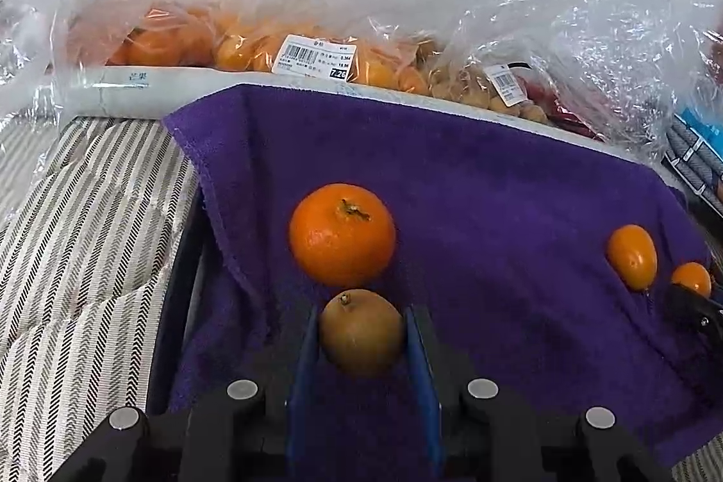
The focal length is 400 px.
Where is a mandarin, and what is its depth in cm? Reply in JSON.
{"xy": [343, 234], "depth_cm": 14.4}
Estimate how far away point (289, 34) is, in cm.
28.0
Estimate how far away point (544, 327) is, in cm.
16.8
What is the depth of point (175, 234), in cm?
17.1
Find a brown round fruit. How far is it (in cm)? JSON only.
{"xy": [361, 331], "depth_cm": 10.6}
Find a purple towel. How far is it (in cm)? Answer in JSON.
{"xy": [495, 206], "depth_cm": 22.3}
